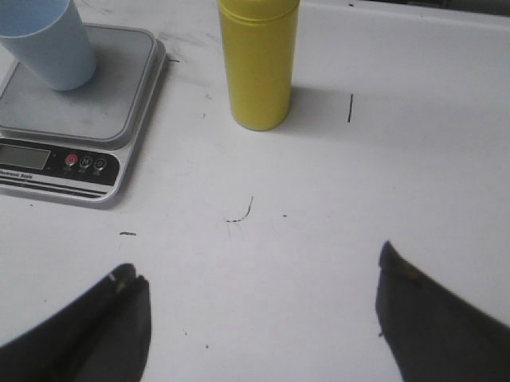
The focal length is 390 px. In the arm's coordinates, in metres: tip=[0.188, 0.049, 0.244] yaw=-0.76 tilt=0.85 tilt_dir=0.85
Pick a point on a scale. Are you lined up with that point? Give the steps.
Scale: at (68, 142)
Going straight down, the gripper lands at: (275, 356)
Gap right in the image ≈ -0.197 m
Gap up in the image ≈ 0.194 m
Image right, in the arm's axes = (cos(yaw), sin(yaw)) = (cos(-0.76), sin(-0.76)) = (0.725, -0.689)
Image up, in the arm's axes = (-sin(yaw), cos(yaw)) = (0.689, 0.725)
Move = gap right × image right + gap up × image up = -0.197 × (0.725, -0.689) + 0.194 × (0.689, 0.725) = (-0.009, 0.276) m
Goal = tip + move = (0.188, 0.049) + (-0.009, 0.276) = (0.179, 0.325) m
Distance to move = √((-0.009)² + 0.276²) = 0.276 m
Lined up (within 0.02 m)? 0.276 ≥ 0.02, so no
